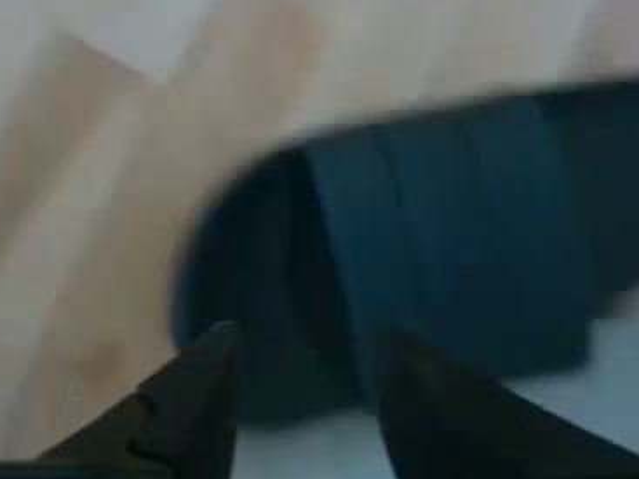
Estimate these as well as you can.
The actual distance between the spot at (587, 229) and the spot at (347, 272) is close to 102 mm.
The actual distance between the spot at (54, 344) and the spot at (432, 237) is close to 134 mm.
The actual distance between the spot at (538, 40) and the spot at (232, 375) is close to 208 mm.
